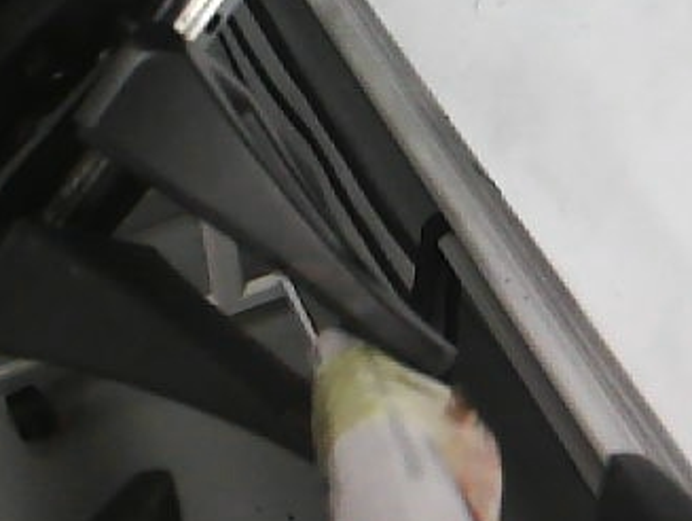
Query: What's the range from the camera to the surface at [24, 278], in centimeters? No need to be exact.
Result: 18 cm
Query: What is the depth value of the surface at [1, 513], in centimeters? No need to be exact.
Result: 121 cm
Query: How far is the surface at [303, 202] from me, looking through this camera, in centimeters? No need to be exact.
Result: 17 cm
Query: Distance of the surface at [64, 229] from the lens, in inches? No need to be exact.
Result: 7 in
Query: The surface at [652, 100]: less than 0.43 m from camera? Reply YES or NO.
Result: YES
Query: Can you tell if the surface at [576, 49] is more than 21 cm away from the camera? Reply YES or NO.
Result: YES
